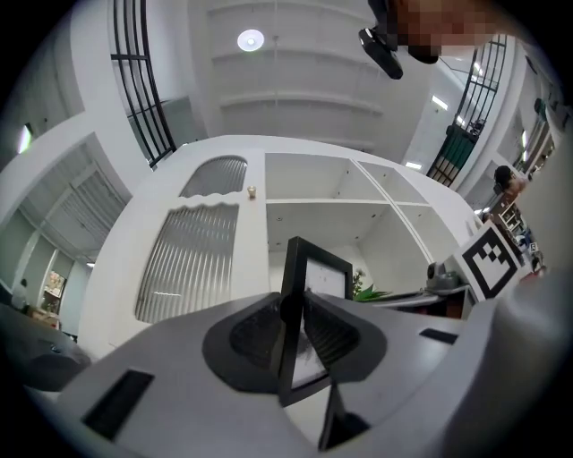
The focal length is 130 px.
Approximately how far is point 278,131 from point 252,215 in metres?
4.260

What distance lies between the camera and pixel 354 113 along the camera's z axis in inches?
121.56

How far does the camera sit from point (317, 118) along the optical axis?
326.4cm

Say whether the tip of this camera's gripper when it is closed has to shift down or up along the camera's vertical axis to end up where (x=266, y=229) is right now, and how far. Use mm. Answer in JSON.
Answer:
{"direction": "up", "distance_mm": 50}

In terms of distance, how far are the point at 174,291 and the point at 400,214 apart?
0.571 metres

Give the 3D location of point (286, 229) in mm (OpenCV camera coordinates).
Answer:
(-11, 5, 399)

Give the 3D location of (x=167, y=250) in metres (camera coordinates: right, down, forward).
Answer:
(-0.230, 0.044, 0.202)

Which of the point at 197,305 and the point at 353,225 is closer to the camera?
the point at 197,305

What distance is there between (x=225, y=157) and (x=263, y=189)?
10.45 inches

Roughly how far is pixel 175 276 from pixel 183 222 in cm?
12.3

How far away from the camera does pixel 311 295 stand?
10.3cm

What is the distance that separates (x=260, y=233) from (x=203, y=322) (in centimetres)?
19.1

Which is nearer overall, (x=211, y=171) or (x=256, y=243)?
(x=256, y=243)

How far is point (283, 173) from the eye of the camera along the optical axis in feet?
1.894

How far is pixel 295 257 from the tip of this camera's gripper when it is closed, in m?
0.032

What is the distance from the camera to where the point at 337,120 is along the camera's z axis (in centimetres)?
330.6

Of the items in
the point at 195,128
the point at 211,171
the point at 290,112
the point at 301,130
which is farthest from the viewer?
the point at 301,130

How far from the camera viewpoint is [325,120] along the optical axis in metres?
3.309

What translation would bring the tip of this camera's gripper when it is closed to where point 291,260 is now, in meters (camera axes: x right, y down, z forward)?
(-0.006, -0.021, 0.021)

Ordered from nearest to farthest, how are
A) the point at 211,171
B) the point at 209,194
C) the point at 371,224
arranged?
the point at 209,194
the point at 211,171
the point at 371,224

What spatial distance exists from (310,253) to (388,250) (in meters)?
0.395

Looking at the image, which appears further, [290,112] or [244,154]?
[290,112]

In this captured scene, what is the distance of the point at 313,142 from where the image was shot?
1.496 meters

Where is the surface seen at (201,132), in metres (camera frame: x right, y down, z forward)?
(-2.175, -2.356, 2.594)

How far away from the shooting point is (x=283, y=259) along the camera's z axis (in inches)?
18.73

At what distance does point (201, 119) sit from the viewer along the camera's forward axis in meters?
2.303

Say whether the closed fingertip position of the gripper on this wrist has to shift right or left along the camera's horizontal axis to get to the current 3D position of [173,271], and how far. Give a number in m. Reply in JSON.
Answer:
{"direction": "left", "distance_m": 0.205}
